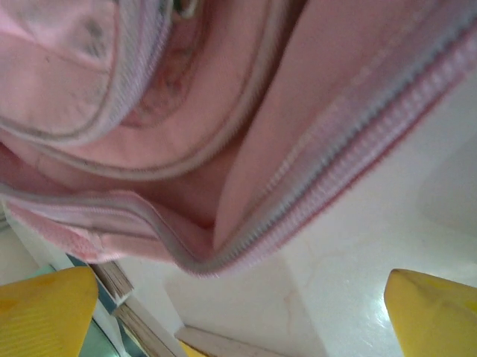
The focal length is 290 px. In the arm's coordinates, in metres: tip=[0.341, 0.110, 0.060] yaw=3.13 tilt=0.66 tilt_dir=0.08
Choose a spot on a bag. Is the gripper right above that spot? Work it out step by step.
Bag: at (181, 133)
Spot straight below the gripper: (307, 214)
Gap right in the picture ≈ -0.031 m
Gap up in the picture ≈ 0.041 m
Picture right, in the arm's axes = (cos(yaw), sin(yaw)) = (cos(3.13), sin(3.13)) = (-1.000, 0.012)
Picture up, in the arm's axes = (-sin(yaw), cos(yaw)) = (-0.012, -1.000)
Move = gap right × picture right + gap up × picture up = -0.031 × (-1.000, 0.012) + 0.041 × (-0.012, -1.000) = (0.031, -0.041) m
Target = tip + move = (0.341, 0.110) + (0.031, -0.041) = (0.372, 0.069) m
Length of the move = √(0.031² + (-0.041)²) = 0.051 m
Lined up (within 0.02 m)? 0.051 ≥ 0.02, so no
